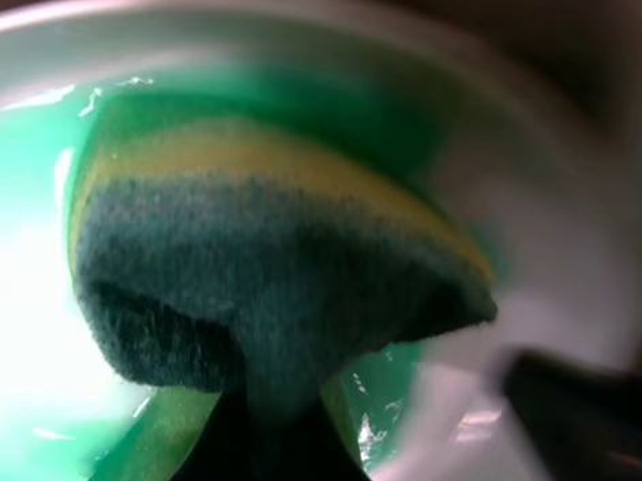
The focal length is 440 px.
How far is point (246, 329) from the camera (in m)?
0.094
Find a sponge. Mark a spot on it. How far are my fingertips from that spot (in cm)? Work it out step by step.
Where the fingertips would meet: pixel (269, 394), depth ≈ 9.5 cm
Sponge: pixel (265, 263), depth ≈ 9.1 cm
Forward = object depth - fingertip depth = 9.1 - 9.5 = -0.4 cm
Right of the fingertips ≈ -0.1 cm
Down from the fingertips ≈ -2.8 cm
Straight-line distance = sqrt(forward^2 + right^2 + down^2) = sqrt((-0.4)^2 + (-0.1)^2 + (-2.8)^2) = 2.8 cm
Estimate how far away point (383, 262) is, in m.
0.100
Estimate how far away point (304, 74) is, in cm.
8.2
